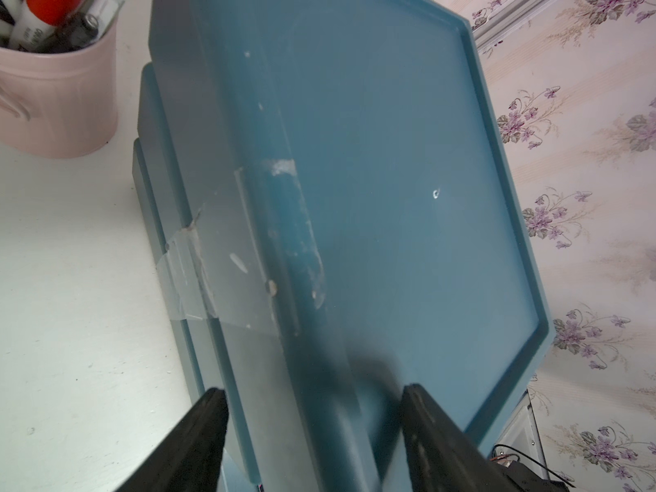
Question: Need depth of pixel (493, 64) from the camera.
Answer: 686 mm

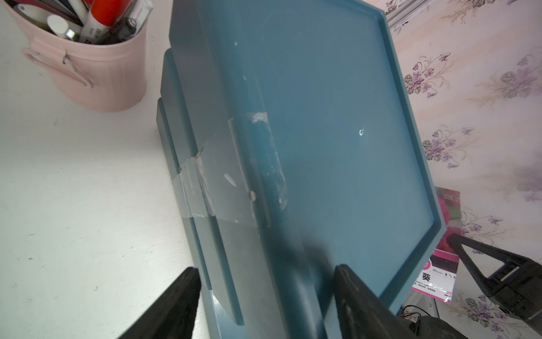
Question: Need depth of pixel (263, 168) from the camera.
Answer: 81 mm

